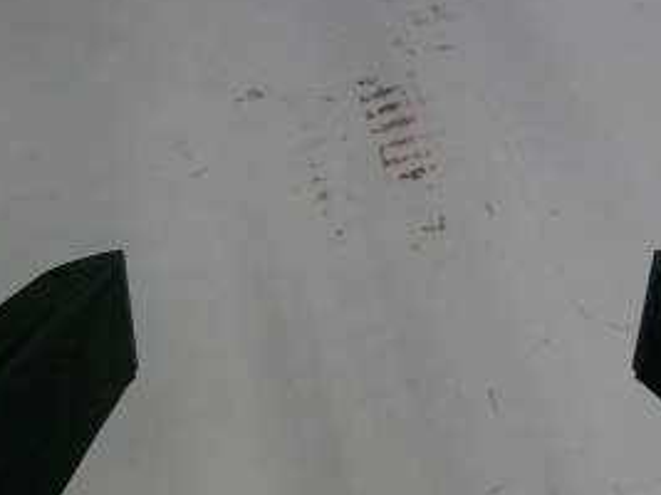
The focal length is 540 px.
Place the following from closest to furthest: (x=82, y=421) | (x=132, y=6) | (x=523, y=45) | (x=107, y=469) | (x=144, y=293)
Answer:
(x=82, y=421)
(x=107, y=469)
(x=144, y=293)
(x=132, y=6)
(x=523, y=45)

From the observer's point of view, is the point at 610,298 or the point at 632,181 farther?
the point at 632,181

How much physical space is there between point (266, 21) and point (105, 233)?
0.163 metres

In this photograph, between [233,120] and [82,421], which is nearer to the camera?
[82,421]

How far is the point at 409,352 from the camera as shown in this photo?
0.904 feet

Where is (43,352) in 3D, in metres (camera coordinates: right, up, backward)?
(-0.037, -0.013, -0.069)

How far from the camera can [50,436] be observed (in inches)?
2.80

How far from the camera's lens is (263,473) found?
0.818 ft

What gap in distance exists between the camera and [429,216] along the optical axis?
11.89 inches

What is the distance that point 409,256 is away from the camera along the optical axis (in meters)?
0.293

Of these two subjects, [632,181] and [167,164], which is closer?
[167,164]

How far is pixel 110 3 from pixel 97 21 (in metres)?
0.015

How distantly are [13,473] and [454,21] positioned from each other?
0.356m

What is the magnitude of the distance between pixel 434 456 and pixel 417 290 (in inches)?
3.25

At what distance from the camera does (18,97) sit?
295mm

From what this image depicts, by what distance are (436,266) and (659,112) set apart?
0.193 metres

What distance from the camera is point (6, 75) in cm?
29.9

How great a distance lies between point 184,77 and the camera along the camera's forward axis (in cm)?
31.2

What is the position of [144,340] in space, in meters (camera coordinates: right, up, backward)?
(-0.090, -0.045, -0.262)

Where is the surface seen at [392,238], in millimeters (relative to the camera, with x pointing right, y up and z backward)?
(34, 5, -295)

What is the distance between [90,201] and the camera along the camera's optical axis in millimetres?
282

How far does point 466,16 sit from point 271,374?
0.262m

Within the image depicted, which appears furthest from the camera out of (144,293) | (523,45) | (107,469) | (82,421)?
(523,45)
